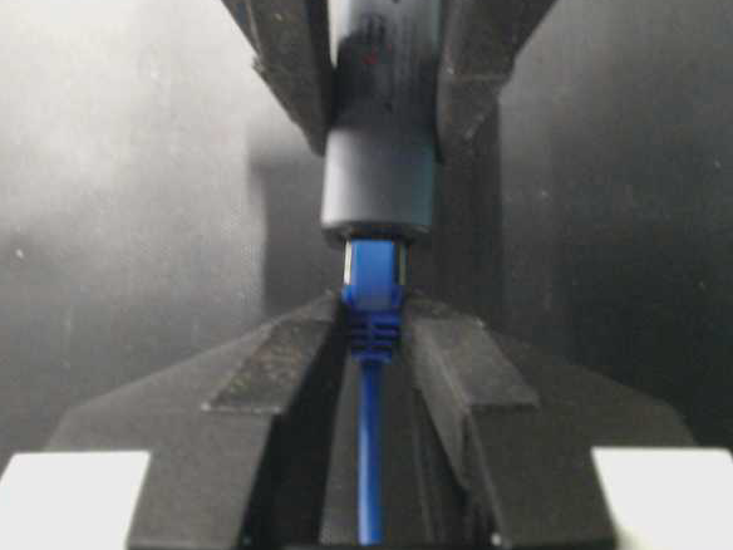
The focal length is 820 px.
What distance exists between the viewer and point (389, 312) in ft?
0.520

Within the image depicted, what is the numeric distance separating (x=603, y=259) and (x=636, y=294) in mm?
11

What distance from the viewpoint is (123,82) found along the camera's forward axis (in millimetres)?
225

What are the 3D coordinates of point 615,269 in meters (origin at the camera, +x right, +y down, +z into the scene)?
(0.059, -0.001, 0.195)

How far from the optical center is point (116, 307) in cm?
20.8

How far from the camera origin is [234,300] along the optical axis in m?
0.205

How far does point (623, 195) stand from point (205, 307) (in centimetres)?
10.8

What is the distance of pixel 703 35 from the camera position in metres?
0.208

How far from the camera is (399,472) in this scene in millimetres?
190

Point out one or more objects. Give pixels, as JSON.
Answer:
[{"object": "LAN cable", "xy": [372, 293]}]

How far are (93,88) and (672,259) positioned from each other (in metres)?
0.159

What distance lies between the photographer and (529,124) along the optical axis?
0.206m

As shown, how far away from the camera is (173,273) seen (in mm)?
209

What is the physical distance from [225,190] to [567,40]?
9.7 cm

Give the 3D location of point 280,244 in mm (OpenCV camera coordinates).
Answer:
(-22, -8, 207)
